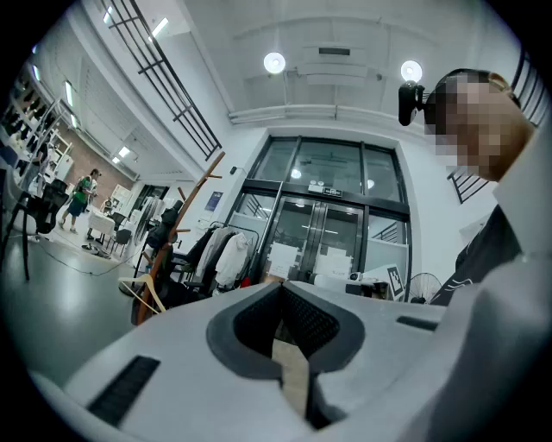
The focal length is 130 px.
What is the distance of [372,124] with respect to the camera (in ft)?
7.84

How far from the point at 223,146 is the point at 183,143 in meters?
1.38

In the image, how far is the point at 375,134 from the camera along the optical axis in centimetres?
238.3

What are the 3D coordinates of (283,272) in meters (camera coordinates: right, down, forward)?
(0.091, 0.850, 1.986)

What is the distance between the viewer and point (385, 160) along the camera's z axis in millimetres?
2526

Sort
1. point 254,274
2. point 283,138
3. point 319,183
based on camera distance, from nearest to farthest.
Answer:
point 254,274, point 319,183, point 283,138

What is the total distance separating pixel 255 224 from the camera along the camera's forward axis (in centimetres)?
246.1

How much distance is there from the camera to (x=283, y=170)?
2.95m

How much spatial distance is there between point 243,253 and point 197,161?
90.97 inches

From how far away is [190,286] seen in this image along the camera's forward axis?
1.07 m

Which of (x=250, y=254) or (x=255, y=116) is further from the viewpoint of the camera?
(x=255, y=116)

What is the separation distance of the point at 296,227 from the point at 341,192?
1047 mm

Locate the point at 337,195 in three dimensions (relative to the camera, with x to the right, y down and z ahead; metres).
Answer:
(1.076, -0.424, 2.198)

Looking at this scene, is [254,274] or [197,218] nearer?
[254,274]

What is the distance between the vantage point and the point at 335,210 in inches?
86.23

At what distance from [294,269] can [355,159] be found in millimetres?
2846

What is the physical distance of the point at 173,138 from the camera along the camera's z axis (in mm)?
1883

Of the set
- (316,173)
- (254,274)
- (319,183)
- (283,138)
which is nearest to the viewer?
(254,274)

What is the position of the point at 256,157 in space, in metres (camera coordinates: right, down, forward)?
(-0.529, -1.551, 3.076)

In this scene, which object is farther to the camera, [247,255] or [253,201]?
[253,201]

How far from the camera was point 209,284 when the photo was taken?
7.192ft

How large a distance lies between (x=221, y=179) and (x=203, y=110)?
1943 millimetres

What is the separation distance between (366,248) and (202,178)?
7.370 feet
